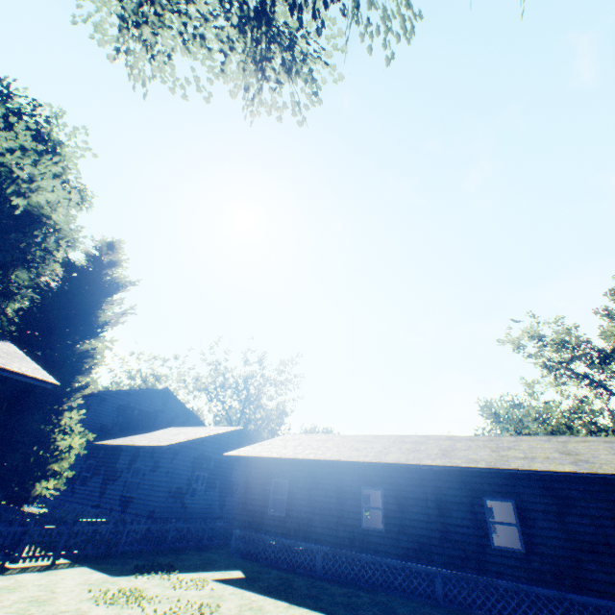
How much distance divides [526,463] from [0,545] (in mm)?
18412

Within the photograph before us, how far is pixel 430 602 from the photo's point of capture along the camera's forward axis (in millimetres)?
11344

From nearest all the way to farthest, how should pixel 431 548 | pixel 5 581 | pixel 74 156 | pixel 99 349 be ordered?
pixel 5 581 < pixel 431 548 < pixel 99 349 < pixel 74 156

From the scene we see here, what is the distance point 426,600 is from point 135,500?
1508 centimetres

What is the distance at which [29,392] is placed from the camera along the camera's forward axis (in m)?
14.7

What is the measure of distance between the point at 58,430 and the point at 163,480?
5.97m

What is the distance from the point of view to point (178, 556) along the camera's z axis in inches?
556

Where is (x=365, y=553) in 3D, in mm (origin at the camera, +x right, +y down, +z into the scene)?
(2453, 10361, 12977)

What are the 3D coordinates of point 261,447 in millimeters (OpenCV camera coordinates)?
(-2741, 8398, 18469)

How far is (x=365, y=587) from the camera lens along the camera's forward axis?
1245 centimetres

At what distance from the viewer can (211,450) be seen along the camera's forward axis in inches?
789

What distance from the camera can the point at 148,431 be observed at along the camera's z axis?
2336 centimetres

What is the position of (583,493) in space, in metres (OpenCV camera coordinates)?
(9.73, 6.55, 10.83)

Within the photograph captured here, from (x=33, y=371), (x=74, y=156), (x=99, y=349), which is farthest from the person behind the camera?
(x=74, y=156)

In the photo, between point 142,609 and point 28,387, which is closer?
point 142,609

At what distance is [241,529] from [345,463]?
6.61m

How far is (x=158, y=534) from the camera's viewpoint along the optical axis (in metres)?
16.1

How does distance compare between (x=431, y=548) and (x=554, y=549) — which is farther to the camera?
(x=431, y=548)

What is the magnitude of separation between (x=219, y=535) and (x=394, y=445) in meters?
11.4

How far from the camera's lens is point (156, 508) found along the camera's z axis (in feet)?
53.1

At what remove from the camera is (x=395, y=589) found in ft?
41.7

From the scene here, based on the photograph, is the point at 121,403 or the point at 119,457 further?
the point at 121,403

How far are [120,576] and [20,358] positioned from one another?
8.57m
